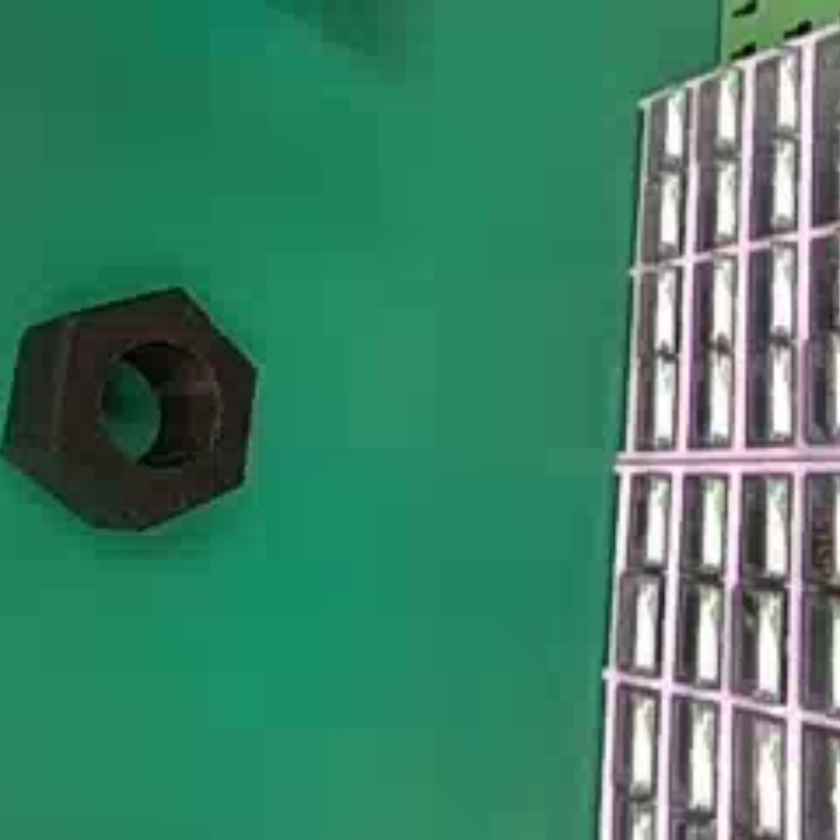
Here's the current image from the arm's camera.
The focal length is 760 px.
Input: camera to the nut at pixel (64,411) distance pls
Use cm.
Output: About 26.6 centimeters.
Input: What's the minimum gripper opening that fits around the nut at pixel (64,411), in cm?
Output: About 9.5 centimeters.
